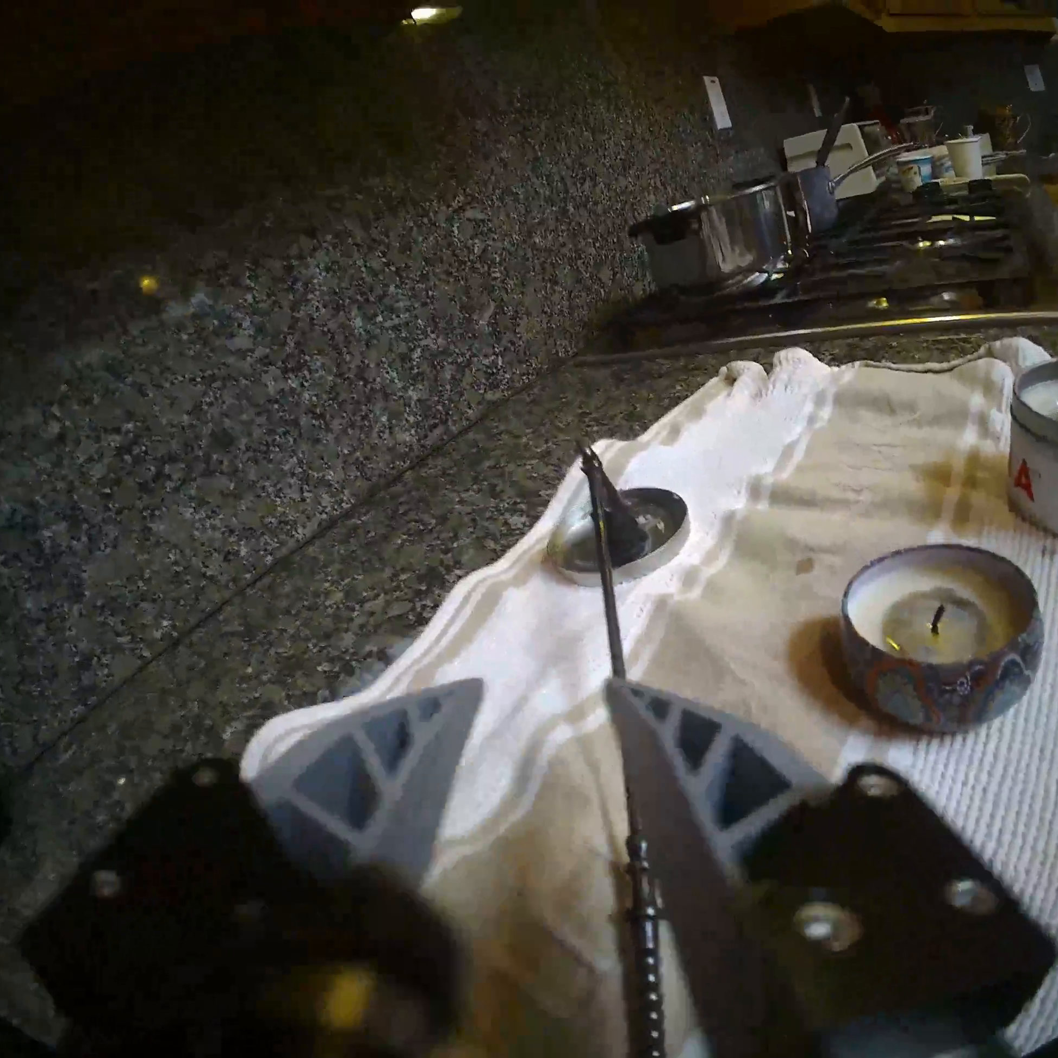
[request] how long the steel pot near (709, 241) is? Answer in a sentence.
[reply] The estimate for the length of the steel pot near (709, 241) is 169 mm.
